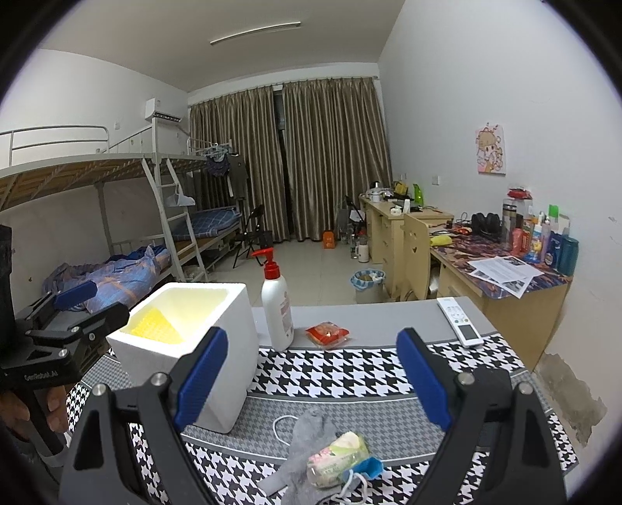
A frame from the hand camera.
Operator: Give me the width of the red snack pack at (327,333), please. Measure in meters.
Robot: ~0.07 meters
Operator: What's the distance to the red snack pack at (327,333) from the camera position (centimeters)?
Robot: ~45 centimeters
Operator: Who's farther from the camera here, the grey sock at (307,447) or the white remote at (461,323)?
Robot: The white remote
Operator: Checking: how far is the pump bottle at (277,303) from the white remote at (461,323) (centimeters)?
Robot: ~38 centimeters
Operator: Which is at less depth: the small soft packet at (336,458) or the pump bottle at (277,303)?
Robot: The small soft packet
